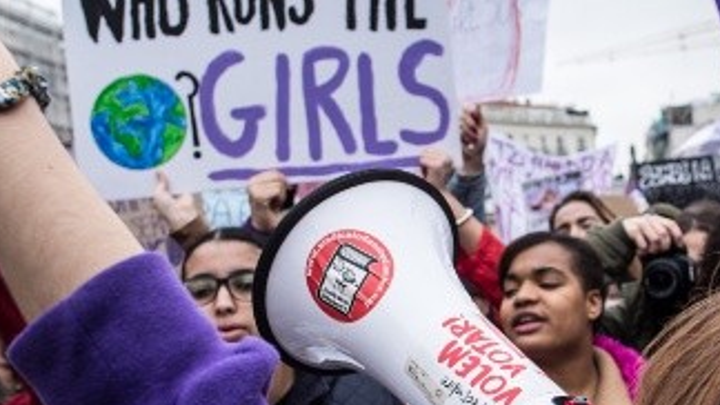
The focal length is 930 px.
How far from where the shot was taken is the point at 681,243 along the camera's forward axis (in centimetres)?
300

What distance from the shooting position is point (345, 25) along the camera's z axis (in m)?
3.21

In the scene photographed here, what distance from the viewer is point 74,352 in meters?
0.71

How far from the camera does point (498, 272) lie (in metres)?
2.91

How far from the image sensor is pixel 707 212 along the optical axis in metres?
4.67

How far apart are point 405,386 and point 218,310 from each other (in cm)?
131

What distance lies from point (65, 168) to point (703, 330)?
66 centimetres

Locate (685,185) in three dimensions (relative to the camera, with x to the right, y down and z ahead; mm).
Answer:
(2506, -131, 7011)

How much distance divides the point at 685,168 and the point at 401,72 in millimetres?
4694

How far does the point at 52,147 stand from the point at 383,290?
848 millimetres

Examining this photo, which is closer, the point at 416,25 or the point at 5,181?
the point at 5,181

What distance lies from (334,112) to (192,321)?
244 centimetres

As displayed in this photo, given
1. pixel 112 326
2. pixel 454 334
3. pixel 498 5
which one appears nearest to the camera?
pixel 112 326

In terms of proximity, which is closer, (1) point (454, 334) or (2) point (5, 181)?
(2) point (5, 181)

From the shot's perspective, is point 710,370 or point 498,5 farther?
point 498,5

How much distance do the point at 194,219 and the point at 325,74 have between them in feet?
2.12

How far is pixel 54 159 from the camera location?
756 millimetres

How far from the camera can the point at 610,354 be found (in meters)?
2.68

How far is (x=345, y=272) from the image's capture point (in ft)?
5.17

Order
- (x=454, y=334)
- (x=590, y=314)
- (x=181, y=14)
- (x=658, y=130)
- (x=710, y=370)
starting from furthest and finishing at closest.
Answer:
(x=658, y=130) > (x=181, y=14) > (x=590, y=314) > (x=454, y=334) > (x=710, y=370)

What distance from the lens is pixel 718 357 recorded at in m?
0.92

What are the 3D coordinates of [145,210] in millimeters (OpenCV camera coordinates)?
(-2340, 105, 10607)

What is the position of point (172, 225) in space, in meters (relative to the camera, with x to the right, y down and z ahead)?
(-0.61, 0.08, 3.16)
